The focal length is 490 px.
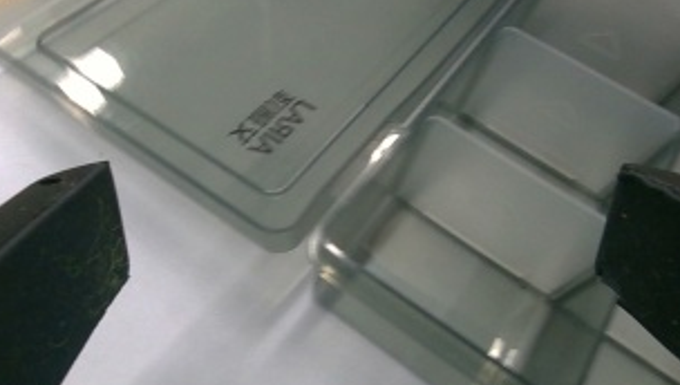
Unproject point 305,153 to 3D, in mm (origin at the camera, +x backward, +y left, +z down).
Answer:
(-172, 12, -14)

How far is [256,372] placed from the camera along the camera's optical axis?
131 millimetres

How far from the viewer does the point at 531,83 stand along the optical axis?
166 millimetres

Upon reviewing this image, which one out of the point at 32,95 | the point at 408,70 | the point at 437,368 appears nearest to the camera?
the point at 437,368

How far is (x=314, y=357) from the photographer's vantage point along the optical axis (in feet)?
0.45

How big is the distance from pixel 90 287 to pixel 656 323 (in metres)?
0.09

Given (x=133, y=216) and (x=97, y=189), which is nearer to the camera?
(x=97, y=189)

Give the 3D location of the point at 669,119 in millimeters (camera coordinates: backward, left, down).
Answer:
(-143, -96, -21)

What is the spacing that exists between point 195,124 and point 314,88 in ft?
0.15

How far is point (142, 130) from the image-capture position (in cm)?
16.9

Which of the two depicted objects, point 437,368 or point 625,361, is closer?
point 437,368

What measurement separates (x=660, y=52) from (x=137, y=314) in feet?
0.65

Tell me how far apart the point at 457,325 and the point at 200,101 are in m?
0.12

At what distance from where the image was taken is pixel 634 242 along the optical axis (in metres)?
0.08

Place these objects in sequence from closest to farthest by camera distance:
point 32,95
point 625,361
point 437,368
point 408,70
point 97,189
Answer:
point 97,189 → point 437,368 → point 625,361 → point 32,95 → point 408,70

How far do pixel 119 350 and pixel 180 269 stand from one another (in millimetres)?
28

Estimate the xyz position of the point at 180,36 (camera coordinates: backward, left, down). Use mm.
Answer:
(-196, 64, -62)

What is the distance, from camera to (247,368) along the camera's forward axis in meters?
0.13

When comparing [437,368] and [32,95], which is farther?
[32,95]

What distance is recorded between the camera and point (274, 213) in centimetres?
15.7

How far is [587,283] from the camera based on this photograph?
13.6cm

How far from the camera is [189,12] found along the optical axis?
20.4cm
